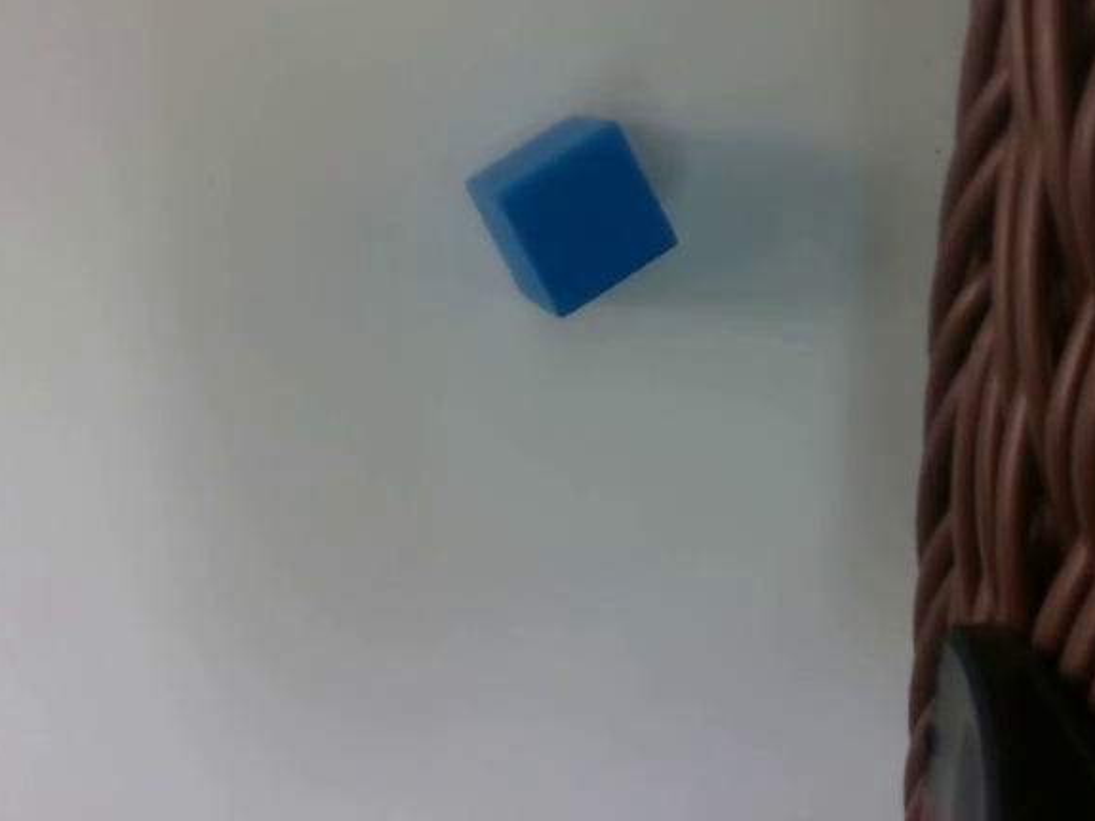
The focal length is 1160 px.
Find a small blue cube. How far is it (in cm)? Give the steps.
Location: (572, 212)
Edge pixels: (533, 139), (610, 286)
Apparent size = √((610 - 533)² + (286 - 139)²) = 166 px
Actual size ≈ 3.7 cm
Depth = focal length × actual size / apparent size = 1160 × 3.7 / 166 = 25.9 cm
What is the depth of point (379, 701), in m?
0.274
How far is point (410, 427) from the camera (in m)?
0.263
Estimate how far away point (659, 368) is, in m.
0.280
